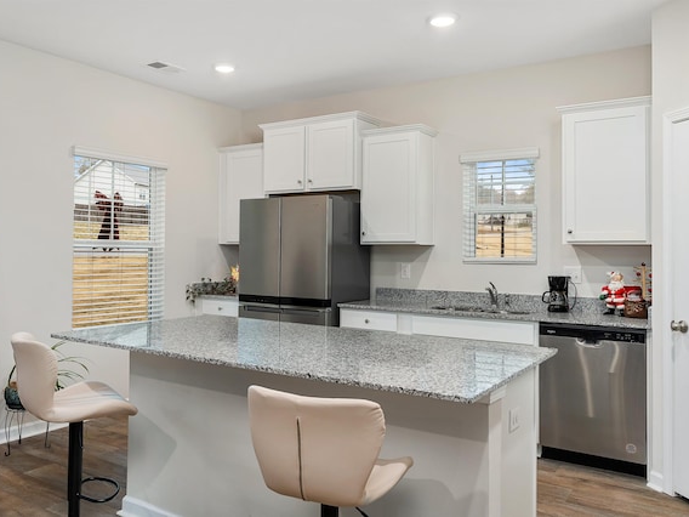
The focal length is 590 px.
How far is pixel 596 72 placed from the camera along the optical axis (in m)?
4.13

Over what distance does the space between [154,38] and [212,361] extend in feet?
8.65

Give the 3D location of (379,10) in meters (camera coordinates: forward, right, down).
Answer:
(3.42, 0.20, -1.44)

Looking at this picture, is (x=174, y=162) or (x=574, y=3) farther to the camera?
(x=174, y=162)

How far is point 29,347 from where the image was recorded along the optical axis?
7.78 feet

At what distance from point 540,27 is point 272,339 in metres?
2.56

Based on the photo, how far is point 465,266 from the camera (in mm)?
4630

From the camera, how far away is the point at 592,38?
383 centimetres

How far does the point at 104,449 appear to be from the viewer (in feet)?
12.4

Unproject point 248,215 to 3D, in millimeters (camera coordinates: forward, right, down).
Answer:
(4836, -794, -354)

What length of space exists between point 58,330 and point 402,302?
2.63 m

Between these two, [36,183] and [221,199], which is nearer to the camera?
[36,183]

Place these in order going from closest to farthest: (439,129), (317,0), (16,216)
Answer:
(317,0) → (16,216) → (439,129)

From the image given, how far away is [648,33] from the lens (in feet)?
12.2

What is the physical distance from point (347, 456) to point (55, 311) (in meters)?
3.40

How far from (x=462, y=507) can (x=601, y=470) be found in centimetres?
199

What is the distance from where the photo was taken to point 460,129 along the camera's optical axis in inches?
183

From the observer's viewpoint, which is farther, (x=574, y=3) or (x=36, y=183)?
(x=36, y=183)

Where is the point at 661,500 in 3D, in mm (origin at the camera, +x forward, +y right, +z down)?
(3151, 1675, 1279)

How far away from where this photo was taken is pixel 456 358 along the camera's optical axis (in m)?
2.22

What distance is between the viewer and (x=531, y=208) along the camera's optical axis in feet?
14.4

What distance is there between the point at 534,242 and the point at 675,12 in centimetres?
169

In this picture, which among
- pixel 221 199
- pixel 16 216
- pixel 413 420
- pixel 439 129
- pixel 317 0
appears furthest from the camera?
pixel 221 199
